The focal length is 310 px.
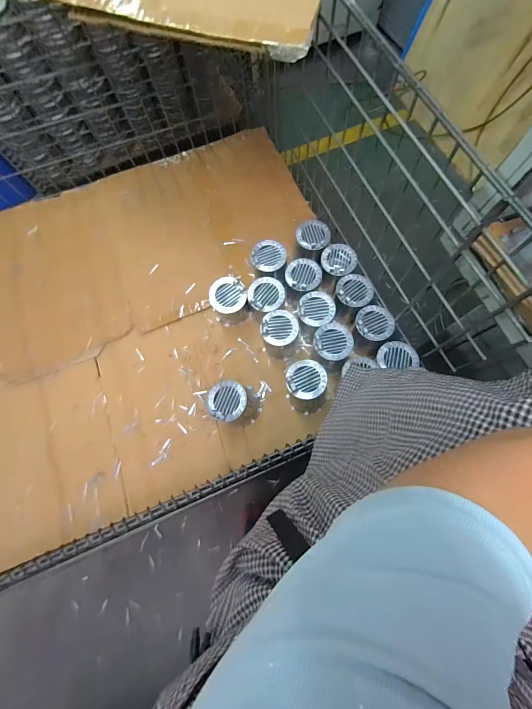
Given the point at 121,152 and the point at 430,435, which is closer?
the point at 430,435

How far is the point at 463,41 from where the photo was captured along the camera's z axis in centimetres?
113.3

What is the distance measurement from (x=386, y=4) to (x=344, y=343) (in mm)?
1982

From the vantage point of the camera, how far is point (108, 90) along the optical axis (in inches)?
43.48

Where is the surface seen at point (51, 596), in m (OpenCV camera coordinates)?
(-0.662, 0.745, 1.067)

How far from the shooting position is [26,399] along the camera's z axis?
2.690ft

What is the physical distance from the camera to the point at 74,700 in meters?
1.00

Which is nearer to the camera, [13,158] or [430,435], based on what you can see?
[430,435]

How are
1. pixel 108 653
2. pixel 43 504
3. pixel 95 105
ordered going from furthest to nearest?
pixel 95 105, pixel 108 653, pixel 43 504

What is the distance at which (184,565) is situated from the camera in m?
1.08

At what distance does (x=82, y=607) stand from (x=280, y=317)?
3.577 feet

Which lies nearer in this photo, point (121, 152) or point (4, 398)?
point (4, 398)

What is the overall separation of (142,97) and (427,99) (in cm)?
120.2

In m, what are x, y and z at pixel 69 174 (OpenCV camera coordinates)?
(-0.815, -0.755, 1.292)

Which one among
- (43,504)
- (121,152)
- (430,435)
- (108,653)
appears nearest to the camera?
(430,435)

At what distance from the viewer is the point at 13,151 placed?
114.2 centimetres

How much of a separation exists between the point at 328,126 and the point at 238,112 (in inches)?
20.55

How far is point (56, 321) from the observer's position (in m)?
0.86

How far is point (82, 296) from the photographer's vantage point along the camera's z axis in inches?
34.31

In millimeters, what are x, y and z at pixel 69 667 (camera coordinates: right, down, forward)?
(-574, 911, 1023)

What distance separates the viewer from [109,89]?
1.10m

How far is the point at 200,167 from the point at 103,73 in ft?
1.71

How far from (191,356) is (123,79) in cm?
107.2
